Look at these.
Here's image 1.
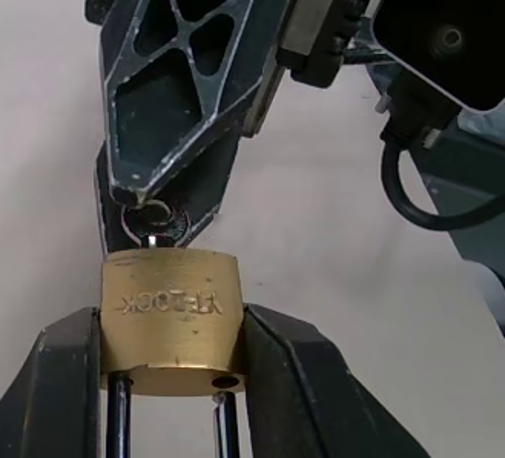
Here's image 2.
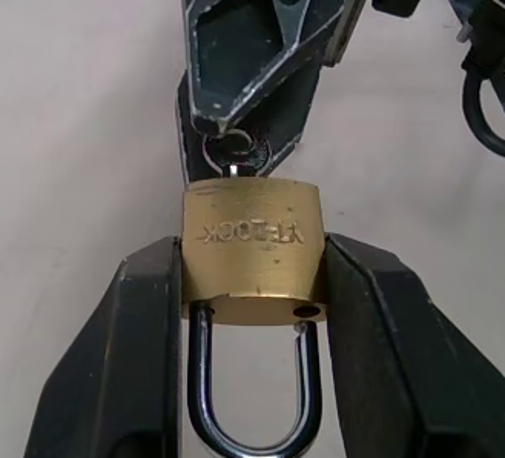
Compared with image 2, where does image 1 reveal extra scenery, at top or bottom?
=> top
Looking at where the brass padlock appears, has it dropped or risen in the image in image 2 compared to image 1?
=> risen
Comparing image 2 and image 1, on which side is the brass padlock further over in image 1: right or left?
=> left
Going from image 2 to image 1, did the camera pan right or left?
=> right
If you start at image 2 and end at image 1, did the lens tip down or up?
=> up
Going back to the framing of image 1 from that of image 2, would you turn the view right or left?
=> right
